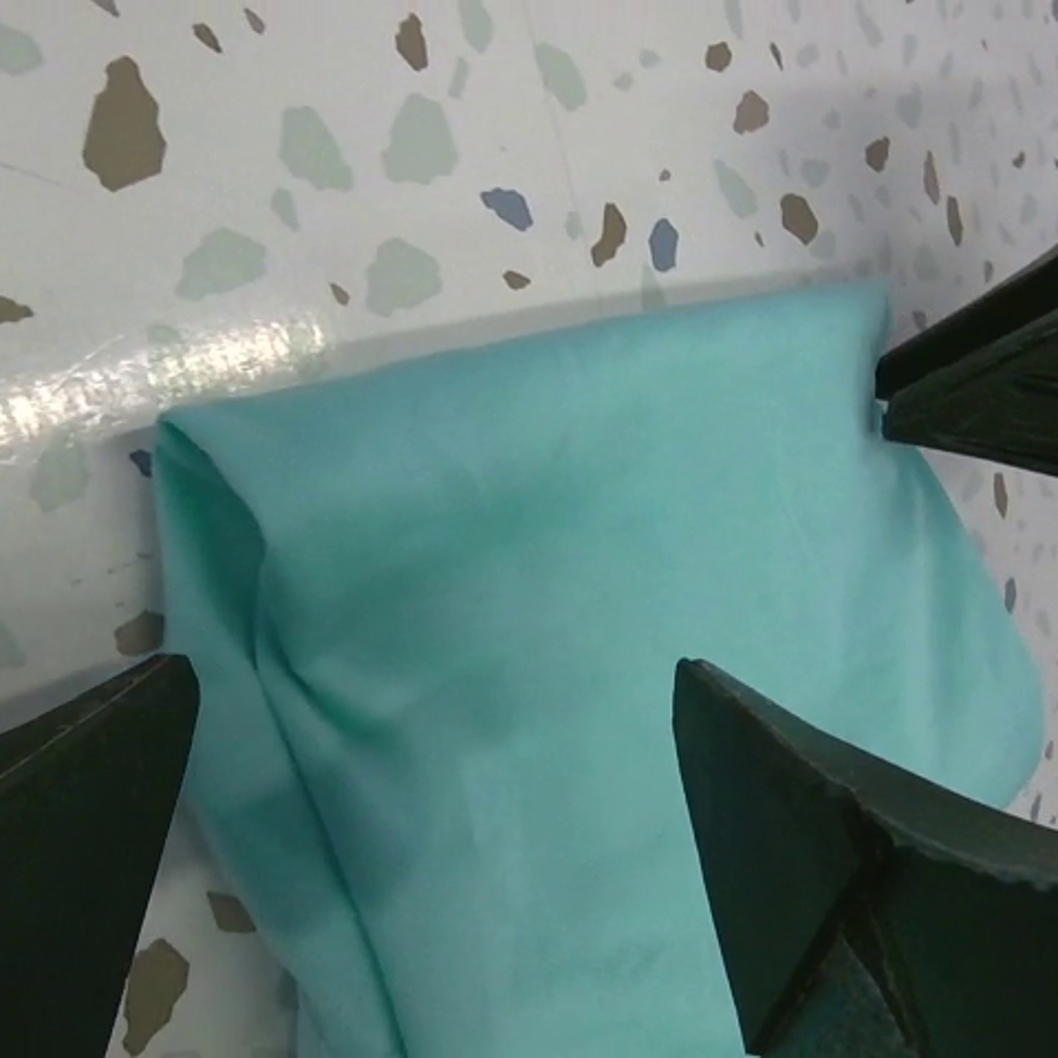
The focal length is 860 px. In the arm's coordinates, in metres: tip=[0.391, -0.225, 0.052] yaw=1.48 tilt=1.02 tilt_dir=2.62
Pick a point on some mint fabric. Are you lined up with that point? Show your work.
Mint fabric: pixel (448, 567)
Where the gripper would land if lowered vertically: (371, 666)
Gap right in the image ~ 0.016 m
Gap up in the image ~ 0.019 m
Image right, in the arm's axes = (cos(yaw), sin(yaw)) = (cos(1.48), sin(1.48)) = (0.091, 0.996)
Image up, in the arm's axes = (-sin(yaw), cos(yaw)) = (-0.996, 0.091)
Move = gap right * image right + gap up * image up = 0.016 * (0.091, 0.996) + 0.019 * (-0.996, 0.091) = (-0.017, 0.018) m
New position = tip + move = (0.391, -0.225) + (-0.017, 0.018) = (0.374, -0.207) m
Length of the move = sqrt((-0.017)**2 + 0.018**2) = 0.025 m
Lined up (within 0.02 m)? 0.025 >= 0.02, so no
